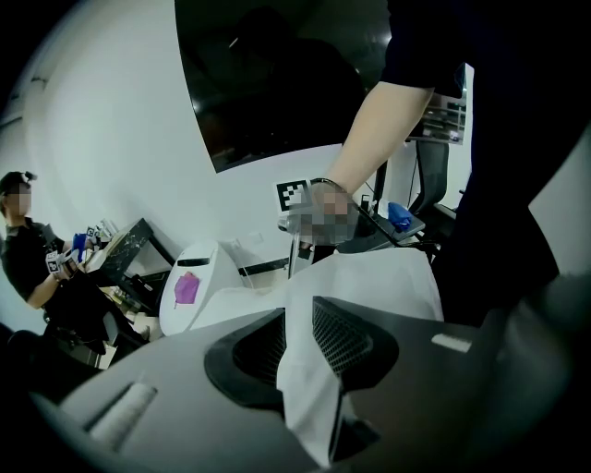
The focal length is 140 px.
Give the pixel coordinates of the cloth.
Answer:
(310, 369)

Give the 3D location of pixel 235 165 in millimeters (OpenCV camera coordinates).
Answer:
(-160, -175, 329)

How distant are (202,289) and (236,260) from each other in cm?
46.6

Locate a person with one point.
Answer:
[32,258]

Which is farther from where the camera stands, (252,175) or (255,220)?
(255,220)

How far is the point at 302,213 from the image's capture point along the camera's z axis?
0.694 feet

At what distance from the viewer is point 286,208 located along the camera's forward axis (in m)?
0.21

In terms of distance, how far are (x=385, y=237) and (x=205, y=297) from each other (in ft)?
3.04

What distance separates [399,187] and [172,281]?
5.871 feet

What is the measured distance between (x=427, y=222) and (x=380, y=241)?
2.187 ft

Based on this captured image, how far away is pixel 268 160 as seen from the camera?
72.2cm

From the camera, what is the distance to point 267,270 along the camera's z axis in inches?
48.29

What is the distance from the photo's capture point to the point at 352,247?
1.785ft

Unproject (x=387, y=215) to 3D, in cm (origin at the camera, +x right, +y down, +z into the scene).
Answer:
(44.9, -8.4, 62.3)

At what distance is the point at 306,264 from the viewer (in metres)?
0.22

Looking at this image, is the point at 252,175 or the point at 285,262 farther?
the point at 285,262

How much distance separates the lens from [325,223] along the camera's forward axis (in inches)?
9.01

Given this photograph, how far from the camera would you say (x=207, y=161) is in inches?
25.50

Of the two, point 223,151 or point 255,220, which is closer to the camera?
point 223,151
